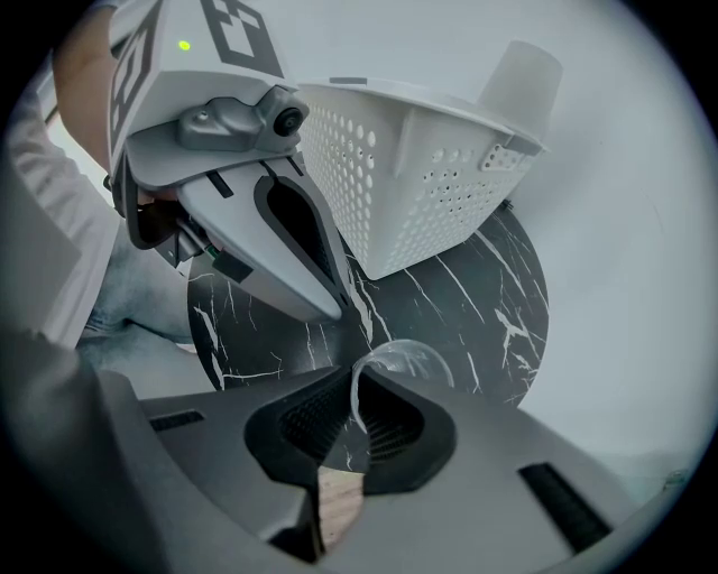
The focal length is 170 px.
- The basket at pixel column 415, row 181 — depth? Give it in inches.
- Roughly 3.8 inches.
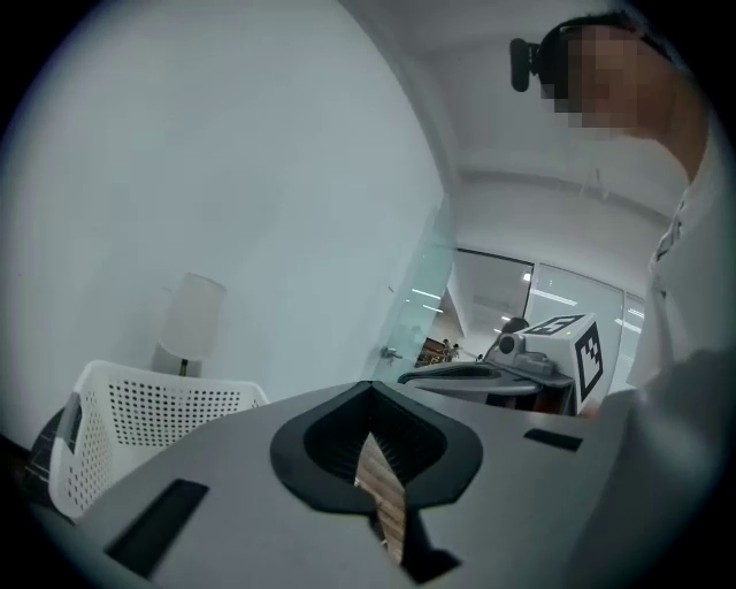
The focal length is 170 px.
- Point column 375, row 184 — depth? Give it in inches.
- Roughly 32.0 inches.
